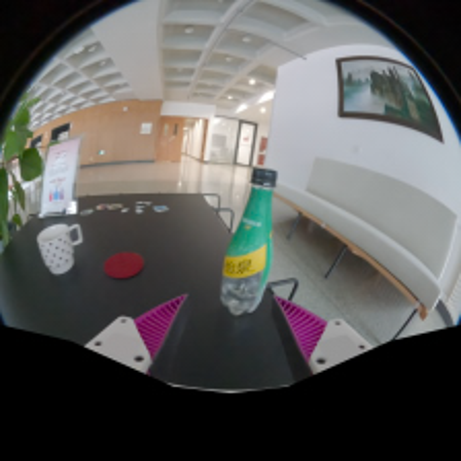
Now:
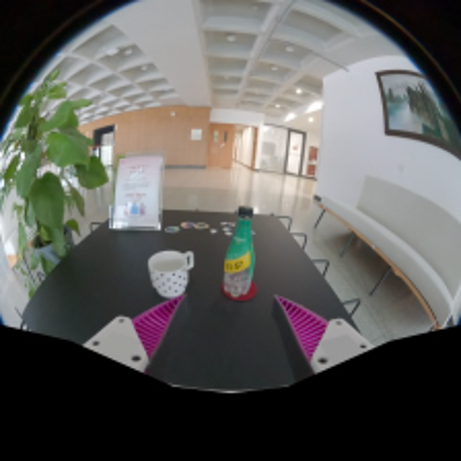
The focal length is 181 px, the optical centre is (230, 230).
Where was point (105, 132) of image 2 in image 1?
[62, 131]
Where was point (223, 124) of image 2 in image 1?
[173, 117]
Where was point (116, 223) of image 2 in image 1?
[43, 211]
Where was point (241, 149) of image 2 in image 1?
[192, 142]
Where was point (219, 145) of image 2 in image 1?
[168, 138]
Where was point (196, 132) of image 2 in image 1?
[146, 126]
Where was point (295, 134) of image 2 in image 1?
[246, 126]
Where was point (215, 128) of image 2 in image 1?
[165, 122]
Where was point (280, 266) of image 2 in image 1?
[185, 240]
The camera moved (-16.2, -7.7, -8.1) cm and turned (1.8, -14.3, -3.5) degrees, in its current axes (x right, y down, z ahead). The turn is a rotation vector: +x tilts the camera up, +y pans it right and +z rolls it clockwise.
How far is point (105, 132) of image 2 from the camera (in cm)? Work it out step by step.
Same point in image 1: (62, 131)
Lens distortion: too large to triangulate
Depth ≈ 549.9 cm
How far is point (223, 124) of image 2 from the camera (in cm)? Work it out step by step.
Same point in image 1: (173, 117)
Lens distortion: too large to triangulate
Depth ≈ 635.5 cm
